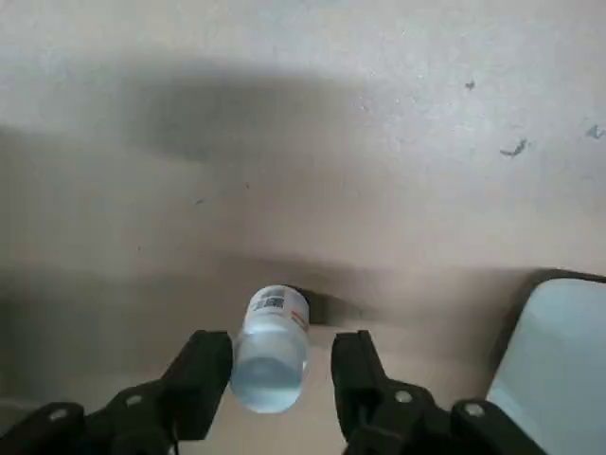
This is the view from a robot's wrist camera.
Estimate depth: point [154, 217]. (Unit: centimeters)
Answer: 18.2 centimeters.
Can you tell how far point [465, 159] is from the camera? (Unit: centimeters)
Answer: 16.8 centimeters from the camera.
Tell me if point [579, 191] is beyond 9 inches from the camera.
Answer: no
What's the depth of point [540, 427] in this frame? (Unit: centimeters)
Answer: I'd say 15.5 centimeters.
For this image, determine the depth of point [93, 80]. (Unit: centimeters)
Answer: I'd estimate 16.2 centimeters.
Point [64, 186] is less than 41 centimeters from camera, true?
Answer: yes
